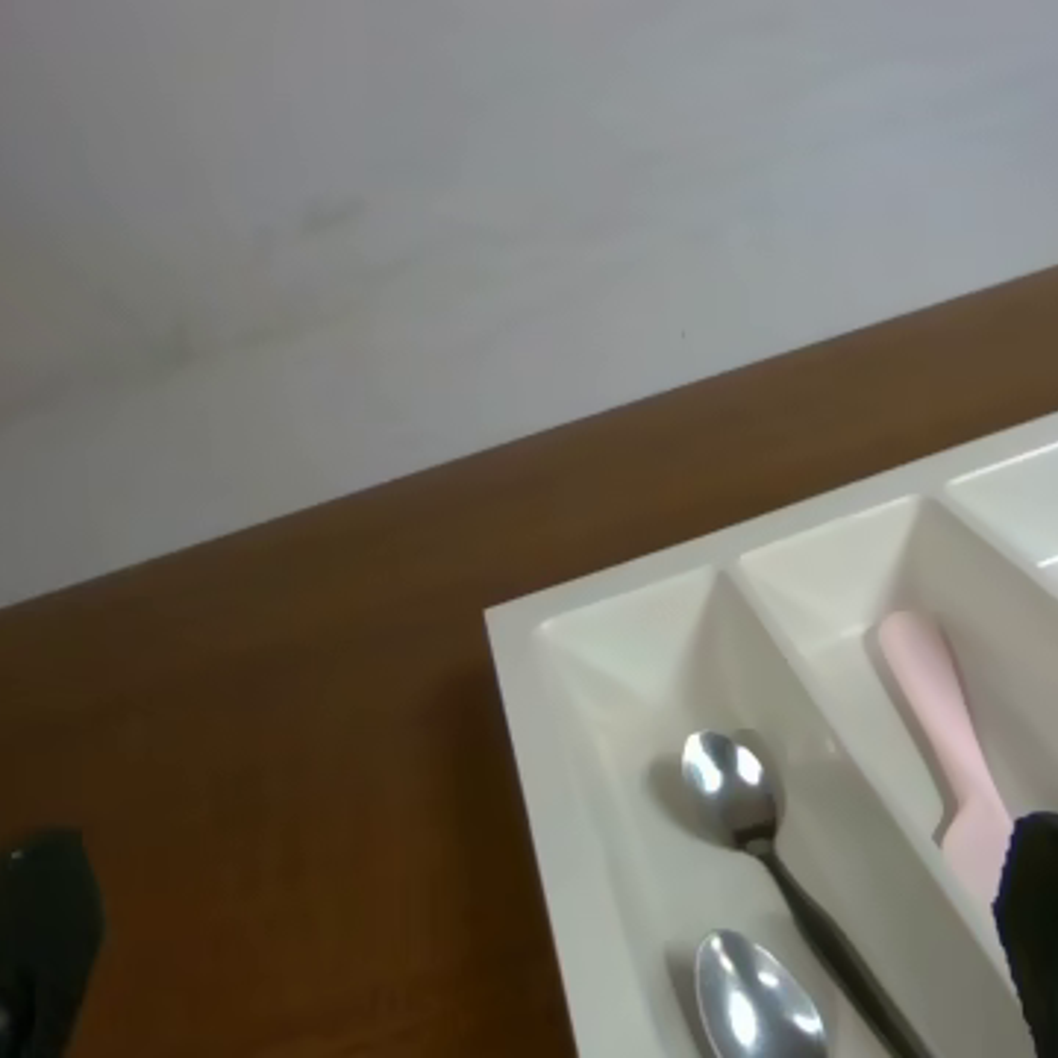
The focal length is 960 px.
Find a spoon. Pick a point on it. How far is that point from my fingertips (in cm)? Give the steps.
Where the fingertips would meet: pixel (547, 869), depth ≈ 9.5 cm
Spoon: pixel (759, 1012), depth ≈ 23.7 cm
Ahead = object depth − fingertip depth = 23.7 − 9.5 = 14.2 cm
Right of the fingertips ≈ 5.2 cm
Down from the fingertips ≈ 8.6 cm
Total distance = √(ahead² + right² + down²) = √(14.2² + 5.2² + 8.6²) = 17.4 cm
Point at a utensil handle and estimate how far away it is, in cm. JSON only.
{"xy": [818, 924], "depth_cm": 27.1}
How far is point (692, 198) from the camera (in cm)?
57.2
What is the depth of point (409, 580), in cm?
50.9
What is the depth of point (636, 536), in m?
0.482
